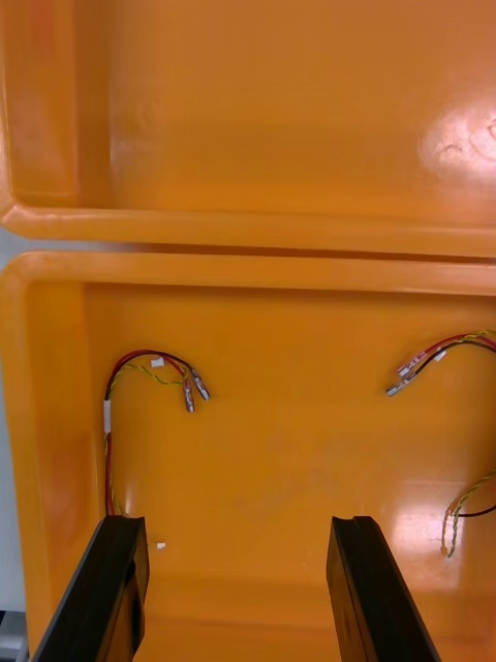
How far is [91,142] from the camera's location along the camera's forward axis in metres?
0.25

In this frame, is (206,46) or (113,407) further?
(113,407)

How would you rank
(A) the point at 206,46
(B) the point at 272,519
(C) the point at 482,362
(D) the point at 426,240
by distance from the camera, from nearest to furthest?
(D) the point at 426,240 → (A) the point at 206,46 → (C) the point at 482,362 → (B) the point at 272,519

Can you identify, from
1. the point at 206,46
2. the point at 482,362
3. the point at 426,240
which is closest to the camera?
the point at 426,240

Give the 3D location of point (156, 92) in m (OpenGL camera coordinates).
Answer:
(-0.049, 0.141, -0.239)

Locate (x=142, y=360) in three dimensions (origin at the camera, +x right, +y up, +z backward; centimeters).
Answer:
(-6.4, -2.0, -27.0)

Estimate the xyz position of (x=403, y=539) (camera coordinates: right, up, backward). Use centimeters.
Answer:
(11.9, -15.1, -29.3)

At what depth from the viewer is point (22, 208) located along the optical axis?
0.629 ft

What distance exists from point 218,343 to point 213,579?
7.27 inches

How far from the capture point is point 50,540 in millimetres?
235

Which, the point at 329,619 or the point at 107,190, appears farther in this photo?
the point at 329,619

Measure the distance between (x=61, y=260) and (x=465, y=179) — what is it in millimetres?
234

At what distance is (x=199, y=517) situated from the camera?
0.971 ft

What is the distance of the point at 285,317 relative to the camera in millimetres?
263

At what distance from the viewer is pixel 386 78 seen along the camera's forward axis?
0.762 feet

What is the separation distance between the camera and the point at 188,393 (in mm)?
272

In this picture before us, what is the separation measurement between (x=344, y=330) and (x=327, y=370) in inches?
1.14

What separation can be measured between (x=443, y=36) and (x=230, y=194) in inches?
5.79

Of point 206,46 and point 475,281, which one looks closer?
point 475,281

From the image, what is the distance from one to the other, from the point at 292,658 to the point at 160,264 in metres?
0.30

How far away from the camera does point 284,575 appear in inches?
11.94

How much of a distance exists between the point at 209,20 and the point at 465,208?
0.19 m

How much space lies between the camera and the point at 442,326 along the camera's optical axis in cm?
26.0
